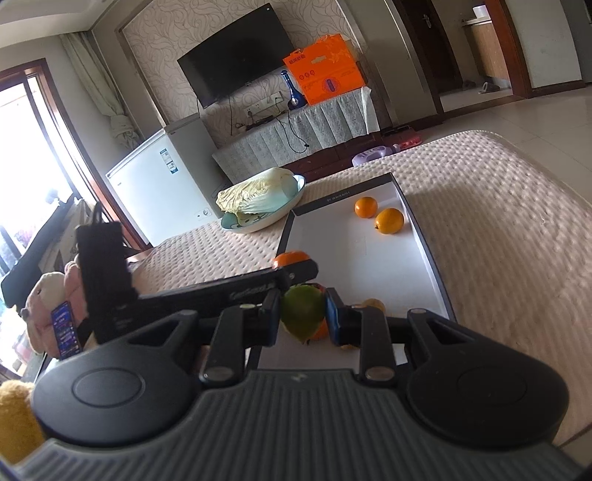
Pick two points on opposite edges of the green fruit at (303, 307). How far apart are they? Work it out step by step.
Physical size: about 3.0 cm
Edge pixels: (303, 283), (303, 342)
Size in pixels = 342 - 283 = 59 px
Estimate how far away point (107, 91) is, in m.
1.952
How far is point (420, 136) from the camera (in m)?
1.805
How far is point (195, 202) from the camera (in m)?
1.950
